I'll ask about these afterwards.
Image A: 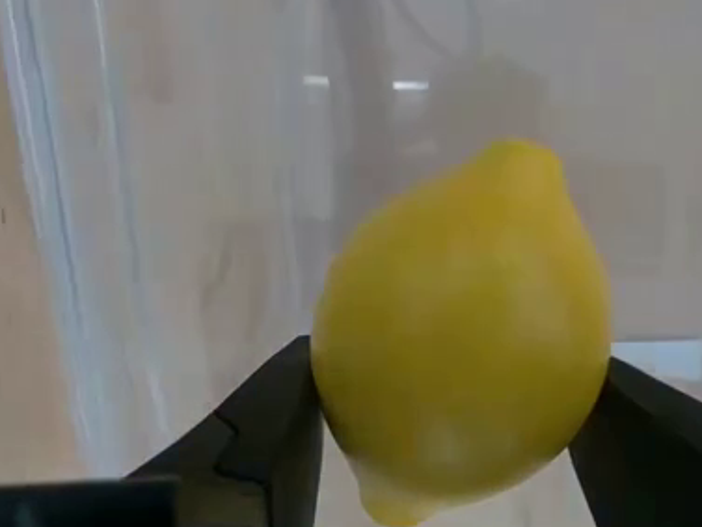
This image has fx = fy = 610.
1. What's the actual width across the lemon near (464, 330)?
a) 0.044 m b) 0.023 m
a
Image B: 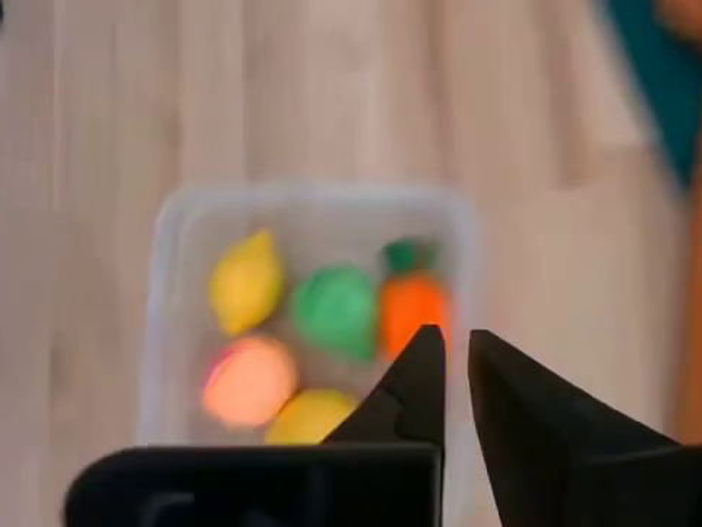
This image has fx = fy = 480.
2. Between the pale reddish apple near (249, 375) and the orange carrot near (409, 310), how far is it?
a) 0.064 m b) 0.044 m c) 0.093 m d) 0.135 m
c
